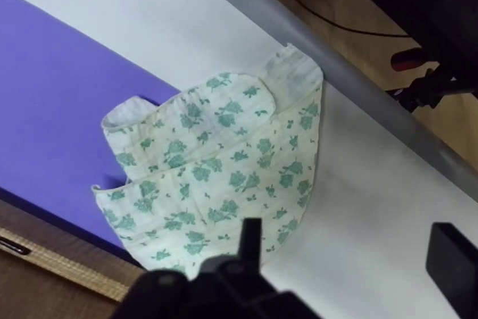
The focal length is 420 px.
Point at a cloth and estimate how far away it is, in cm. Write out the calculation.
Location: (215, 150)
Edge pixels: (101, 208), (317, 136)
Apparent size = sqrt((317 - 101)^2 + (208 - 136)^2) = 228 px
Actual size: about 20.8 cm
Distance = focal length * actual size / apparent size = 420 * 20.8 / 228 = 38.3 cm
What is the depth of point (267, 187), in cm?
39.9
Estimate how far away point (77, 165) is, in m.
0.342
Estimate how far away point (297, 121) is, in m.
0.400
